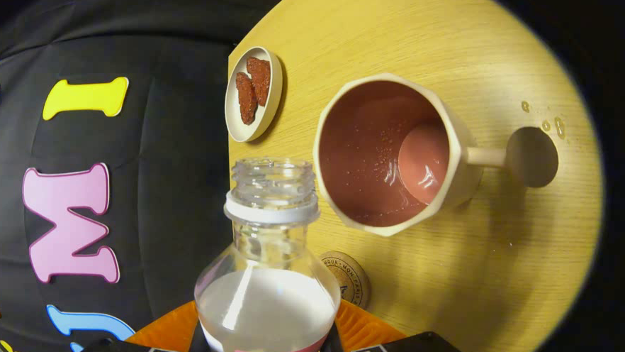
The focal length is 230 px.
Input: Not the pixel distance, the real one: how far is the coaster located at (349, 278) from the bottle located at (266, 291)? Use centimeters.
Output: Close to 20.4 cm.
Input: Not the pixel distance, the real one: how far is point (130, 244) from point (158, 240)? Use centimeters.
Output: Close to 8.2 cm.
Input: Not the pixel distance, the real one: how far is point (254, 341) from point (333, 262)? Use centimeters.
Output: Close to 22.4 cm.
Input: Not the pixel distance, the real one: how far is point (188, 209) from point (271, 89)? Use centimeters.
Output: Close to 44.5 cm.
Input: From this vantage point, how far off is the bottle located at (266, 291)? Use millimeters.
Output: The depth is 75 mm.
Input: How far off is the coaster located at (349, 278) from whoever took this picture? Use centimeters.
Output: Roughly 24.8 cm from the viewpoint.
